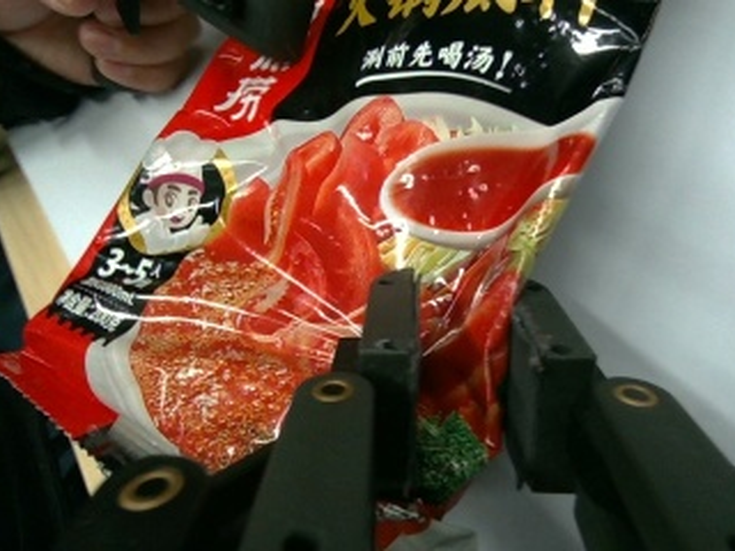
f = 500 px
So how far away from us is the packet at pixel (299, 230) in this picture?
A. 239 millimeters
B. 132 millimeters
B
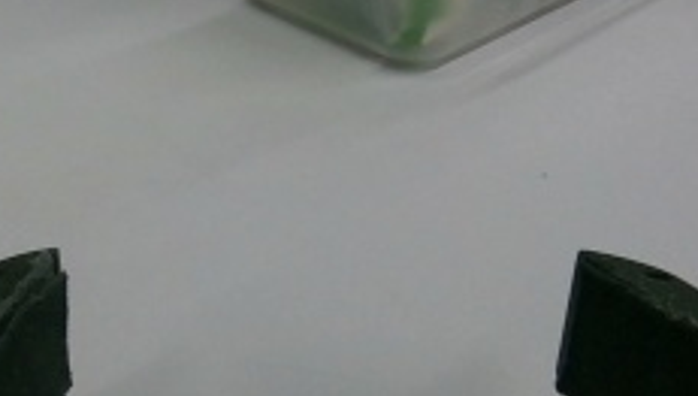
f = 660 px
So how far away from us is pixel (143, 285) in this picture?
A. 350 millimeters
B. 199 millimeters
B
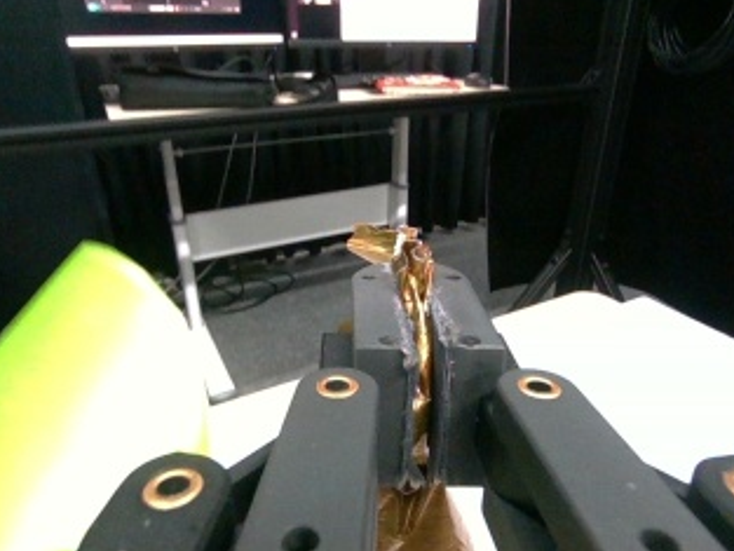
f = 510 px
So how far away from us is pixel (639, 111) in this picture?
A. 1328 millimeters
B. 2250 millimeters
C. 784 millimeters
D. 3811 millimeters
A
